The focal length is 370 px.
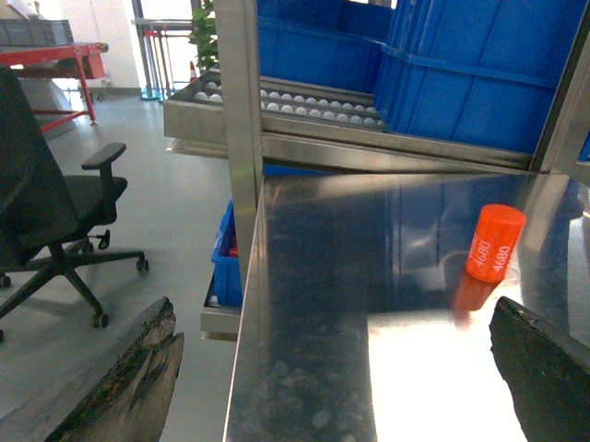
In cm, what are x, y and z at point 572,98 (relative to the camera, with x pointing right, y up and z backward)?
(49.8, 24.0, -67.3)

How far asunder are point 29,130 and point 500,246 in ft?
4.248

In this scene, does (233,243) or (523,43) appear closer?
(523,43)

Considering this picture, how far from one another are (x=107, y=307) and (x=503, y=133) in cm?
156.3

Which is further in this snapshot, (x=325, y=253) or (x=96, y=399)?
(x=325, y=253)

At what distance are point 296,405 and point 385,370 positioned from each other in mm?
91

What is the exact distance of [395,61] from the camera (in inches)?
33.24

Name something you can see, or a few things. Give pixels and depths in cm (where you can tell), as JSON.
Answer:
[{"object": "capacitor", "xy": [495, 241], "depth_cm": 41.7}, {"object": "black office chair", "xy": [46, 212]}]

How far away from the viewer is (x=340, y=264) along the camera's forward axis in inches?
18.98

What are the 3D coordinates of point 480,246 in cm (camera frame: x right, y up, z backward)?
(21.1, -2.0, -43.2)

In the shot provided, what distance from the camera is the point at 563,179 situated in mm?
739

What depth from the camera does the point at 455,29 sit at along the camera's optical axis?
0.704m

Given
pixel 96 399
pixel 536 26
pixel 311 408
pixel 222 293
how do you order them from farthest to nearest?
pixel 222 293 → pixel 536 26 → pixel 311 408 → pixel 96 399

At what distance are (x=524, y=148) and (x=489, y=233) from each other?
1.695 ft

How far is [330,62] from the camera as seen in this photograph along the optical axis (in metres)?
1.166

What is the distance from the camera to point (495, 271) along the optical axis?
436 millimetres

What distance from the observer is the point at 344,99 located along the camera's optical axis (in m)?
1.139

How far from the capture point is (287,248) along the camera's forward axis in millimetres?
513
